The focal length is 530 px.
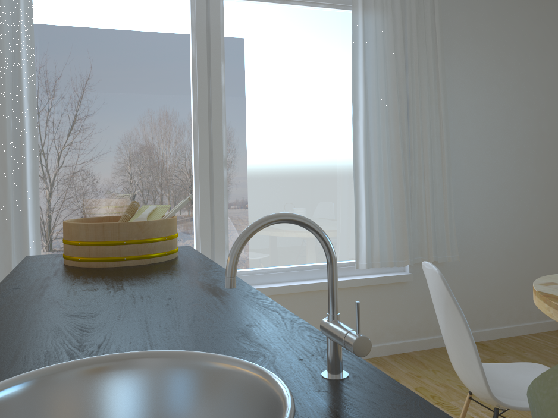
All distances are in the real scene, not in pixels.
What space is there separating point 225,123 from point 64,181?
101 centimetres

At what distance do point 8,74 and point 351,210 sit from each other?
88.3 inches

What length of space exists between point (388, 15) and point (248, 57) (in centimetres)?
100

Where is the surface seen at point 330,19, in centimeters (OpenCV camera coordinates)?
(35, -130, 352)

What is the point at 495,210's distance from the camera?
3915mm

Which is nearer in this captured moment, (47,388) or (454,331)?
(47,388)

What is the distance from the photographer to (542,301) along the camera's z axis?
6.93 feet

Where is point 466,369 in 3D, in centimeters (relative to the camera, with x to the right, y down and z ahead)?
(62, 53, 179)

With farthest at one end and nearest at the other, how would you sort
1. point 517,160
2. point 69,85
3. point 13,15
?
point 517,160 → point 69,85 → point 13,15

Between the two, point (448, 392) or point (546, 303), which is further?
point (448, 392)

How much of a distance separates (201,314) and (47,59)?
8.17 ft

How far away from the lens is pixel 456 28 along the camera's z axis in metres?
3.75

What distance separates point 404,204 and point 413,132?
496 millimetres

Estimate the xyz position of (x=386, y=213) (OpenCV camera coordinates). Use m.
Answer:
(0.71, 0.03, 3.49)

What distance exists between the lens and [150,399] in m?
0.79

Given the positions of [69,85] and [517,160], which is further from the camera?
[517,160]

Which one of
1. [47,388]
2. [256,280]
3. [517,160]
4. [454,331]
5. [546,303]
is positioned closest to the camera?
[47,388]

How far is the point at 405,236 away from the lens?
11.5 ft

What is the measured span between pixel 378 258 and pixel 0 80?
8.02 ft

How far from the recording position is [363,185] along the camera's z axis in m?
3.46

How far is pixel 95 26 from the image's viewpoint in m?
3.03

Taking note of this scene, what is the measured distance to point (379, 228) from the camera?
3.47m

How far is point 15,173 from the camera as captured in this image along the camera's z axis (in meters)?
2.82
